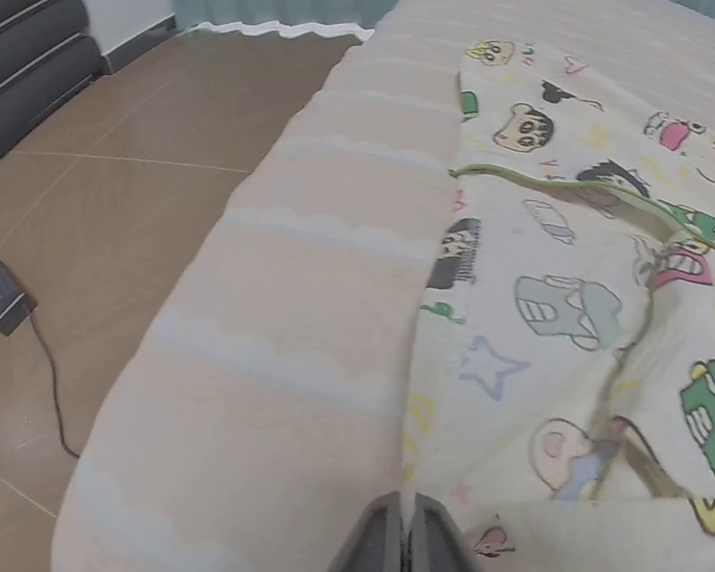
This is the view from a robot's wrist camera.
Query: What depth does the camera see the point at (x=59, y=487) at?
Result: approx. 0.49 m
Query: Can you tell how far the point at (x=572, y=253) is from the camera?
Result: approx. 0.16 m
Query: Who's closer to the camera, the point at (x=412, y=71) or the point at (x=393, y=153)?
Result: the point at (x=393, y=153)
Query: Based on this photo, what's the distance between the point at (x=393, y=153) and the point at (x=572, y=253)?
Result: approx. 0.13 m
